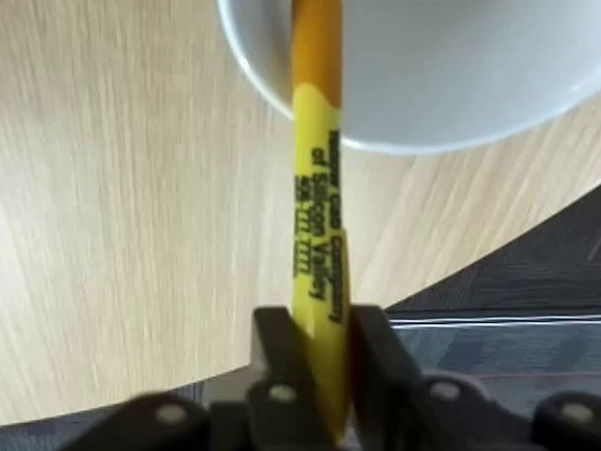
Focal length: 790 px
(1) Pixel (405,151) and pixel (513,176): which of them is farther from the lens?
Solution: pixel (513,176)
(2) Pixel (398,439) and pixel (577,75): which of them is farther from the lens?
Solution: pixel (577,75)
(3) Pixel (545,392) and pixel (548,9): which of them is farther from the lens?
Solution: pixel (545,392)
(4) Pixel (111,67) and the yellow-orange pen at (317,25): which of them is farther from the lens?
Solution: pixel (111,67)
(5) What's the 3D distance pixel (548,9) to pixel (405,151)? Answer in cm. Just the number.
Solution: 4.4
